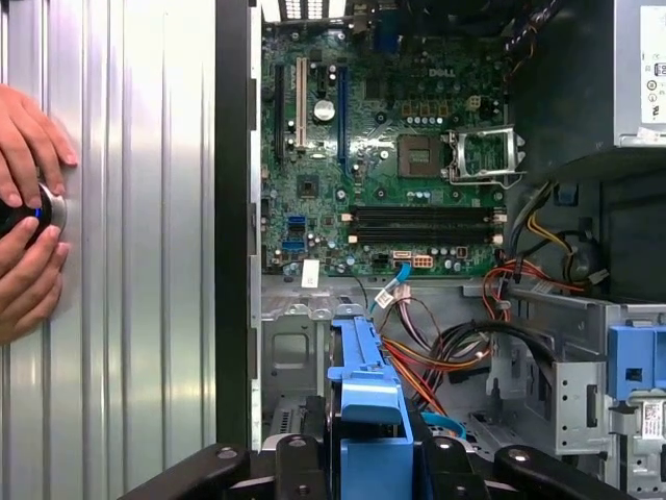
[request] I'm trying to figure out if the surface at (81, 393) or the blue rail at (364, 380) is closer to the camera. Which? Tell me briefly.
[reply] It looks like the blue rail at (364, 380) is nearer.
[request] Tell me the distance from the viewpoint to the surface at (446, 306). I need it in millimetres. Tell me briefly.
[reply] Roughly 422 mm from the viewpoint.
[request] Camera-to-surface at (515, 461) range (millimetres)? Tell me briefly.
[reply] Its depth is about 103 mm.
